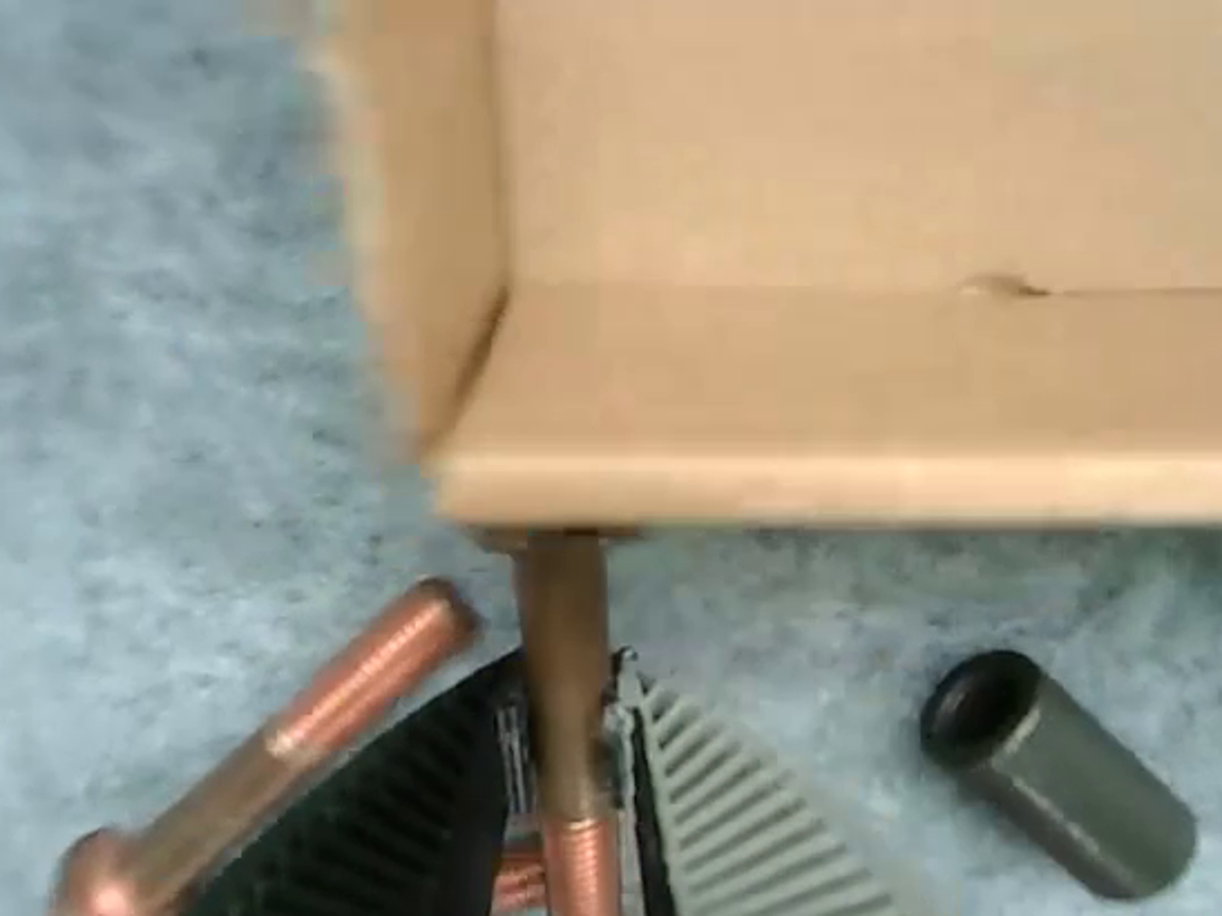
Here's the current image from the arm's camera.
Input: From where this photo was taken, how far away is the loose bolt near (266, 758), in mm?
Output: Approximately 134 millimeters.
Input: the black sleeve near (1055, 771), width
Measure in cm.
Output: Roughly 1.7 centimeters.
